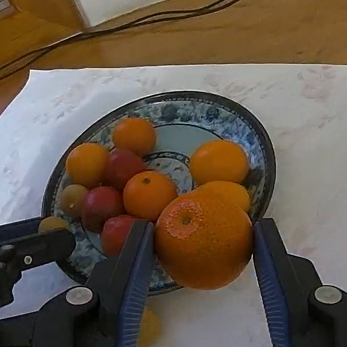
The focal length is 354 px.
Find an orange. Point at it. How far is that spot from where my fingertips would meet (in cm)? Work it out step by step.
Where the fingertips would meet: at (207, 235), depth ≈ 12.9 cm
Orange: at (204, 241), depth ≈ 10.8 cm
Forward = object depth − fingertip depth = 10.8 − 12.9 = -2.1 cm
Right of the fingertips ≈ -0.1 cm
Down from the fingertips ≈ -0.4 cm
Distance = √(forward² + right² + down²) = √((-2.1)² + (-0.1)² + (-0.4)²) = 2.1 cm
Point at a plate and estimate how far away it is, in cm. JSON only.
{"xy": [257, 126], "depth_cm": 25.1}
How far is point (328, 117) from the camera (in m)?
0.266
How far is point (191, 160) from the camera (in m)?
0.233
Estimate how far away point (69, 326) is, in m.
0.066
